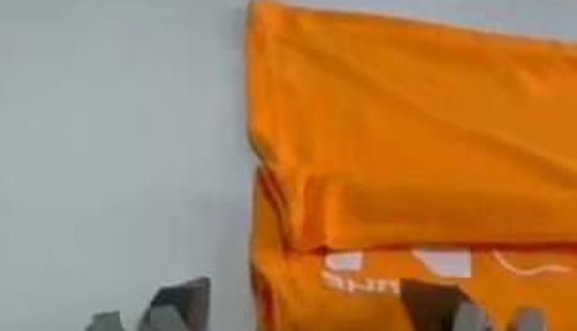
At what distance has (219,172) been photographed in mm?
303

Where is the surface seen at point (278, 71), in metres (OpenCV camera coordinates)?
(-0.006, -0.059, 0.392)

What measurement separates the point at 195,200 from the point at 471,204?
0.418 ft

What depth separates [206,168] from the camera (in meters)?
0.304

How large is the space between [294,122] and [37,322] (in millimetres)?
176

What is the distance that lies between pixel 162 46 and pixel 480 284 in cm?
25.2

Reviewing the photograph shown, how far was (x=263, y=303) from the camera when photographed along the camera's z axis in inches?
9.16

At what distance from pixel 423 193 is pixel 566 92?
188mm

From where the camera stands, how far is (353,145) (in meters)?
0.335

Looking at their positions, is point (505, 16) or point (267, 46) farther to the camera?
point (505, 16)

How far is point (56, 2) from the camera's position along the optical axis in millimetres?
445

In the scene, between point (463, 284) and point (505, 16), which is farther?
point (505, 16)

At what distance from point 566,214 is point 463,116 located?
0.095 meters

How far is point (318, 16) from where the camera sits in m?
0.469

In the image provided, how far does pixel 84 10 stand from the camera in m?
0.442

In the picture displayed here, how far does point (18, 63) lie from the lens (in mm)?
364

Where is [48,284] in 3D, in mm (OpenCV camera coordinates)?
(-89, 44, 231)

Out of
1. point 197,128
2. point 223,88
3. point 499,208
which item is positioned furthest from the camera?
point 223,88

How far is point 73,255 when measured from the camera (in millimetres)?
245

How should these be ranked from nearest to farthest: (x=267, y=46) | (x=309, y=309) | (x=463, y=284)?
(x=309, y=309) < (x=463, y=284) < (x=267, y=46)

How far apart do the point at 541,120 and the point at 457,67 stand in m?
0.074

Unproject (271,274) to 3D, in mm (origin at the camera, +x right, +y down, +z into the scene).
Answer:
(-7, 41, 240)

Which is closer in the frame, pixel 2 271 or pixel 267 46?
pixel 2 271
